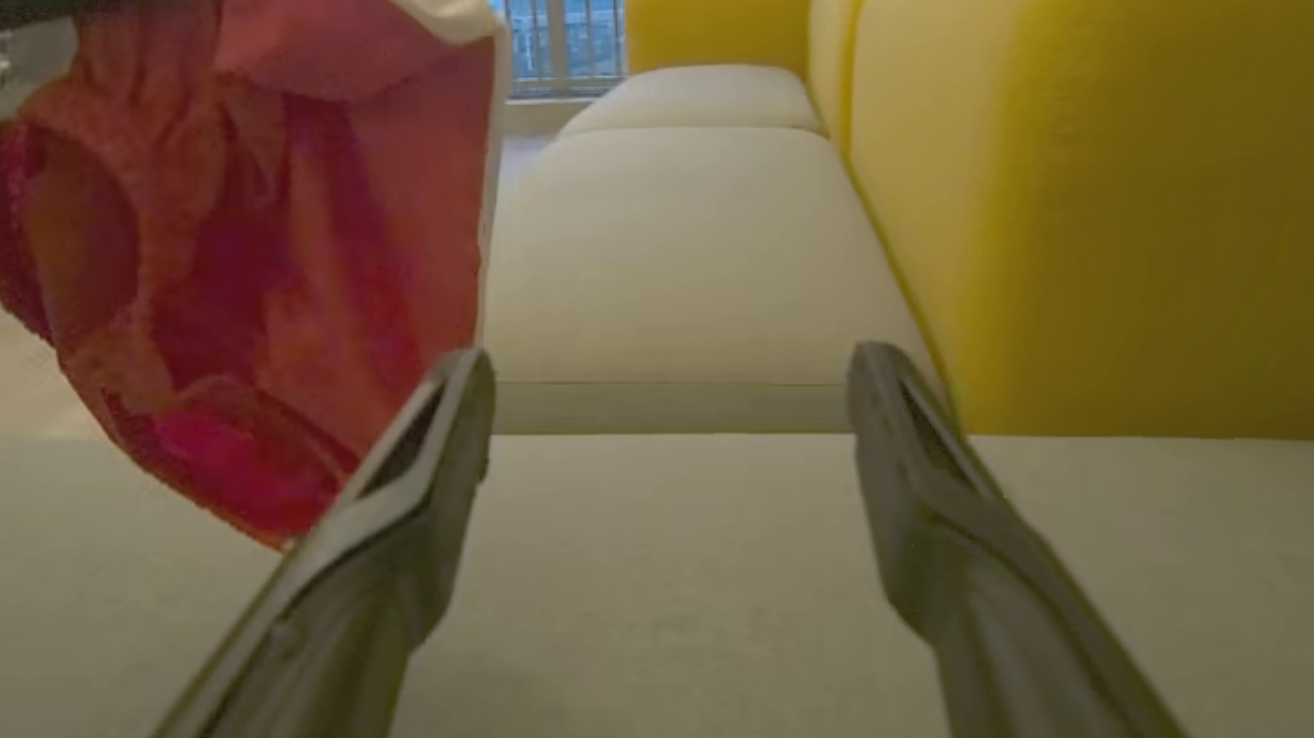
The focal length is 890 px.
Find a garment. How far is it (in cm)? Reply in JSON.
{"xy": [262, 188], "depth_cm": 26.7}
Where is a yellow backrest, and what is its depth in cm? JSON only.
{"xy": [1179, 152], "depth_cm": 56.0}
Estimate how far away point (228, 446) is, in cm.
28.1
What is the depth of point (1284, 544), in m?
0.40
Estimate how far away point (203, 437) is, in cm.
27.9
